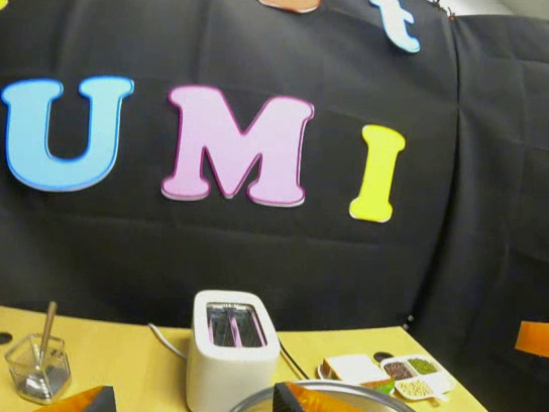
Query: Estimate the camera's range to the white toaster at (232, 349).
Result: 39.8 cm
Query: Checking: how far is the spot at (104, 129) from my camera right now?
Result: 67.0 cm
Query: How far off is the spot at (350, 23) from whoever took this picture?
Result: 84.3 cm
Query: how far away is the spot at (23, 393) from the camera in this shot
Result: 32.0 cm
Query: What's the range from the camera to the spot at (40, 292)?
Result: 66.1 cm
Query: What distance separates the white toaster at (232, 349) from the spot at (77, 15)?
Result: 90.9 cm
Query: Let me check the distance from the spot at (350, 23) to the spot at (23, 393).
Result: 128.9 cm
